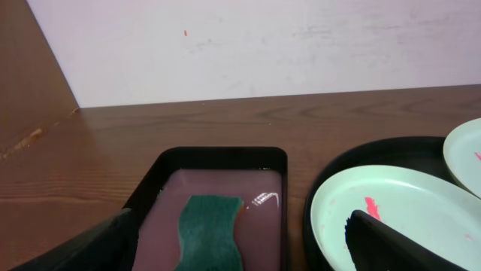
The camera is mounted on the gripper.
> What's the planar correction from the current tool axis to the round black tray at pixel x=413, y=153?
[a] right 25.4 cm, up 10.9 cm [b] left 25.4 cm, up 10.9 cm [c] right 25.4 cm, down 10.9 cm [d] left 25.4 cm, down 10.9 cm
[c]
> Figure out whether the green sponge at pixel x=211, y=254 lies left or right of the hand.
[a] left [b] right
[a]
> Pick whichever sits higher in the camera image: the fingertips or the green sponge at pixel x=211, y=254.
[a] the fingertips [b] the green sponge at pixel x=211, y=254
[a]
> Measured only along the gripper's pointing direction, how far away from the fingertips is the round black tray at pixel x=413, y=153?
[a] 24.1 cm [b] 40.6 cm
[a]
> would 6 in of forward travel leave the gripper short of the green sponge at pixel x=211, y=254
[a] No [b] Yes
[a]
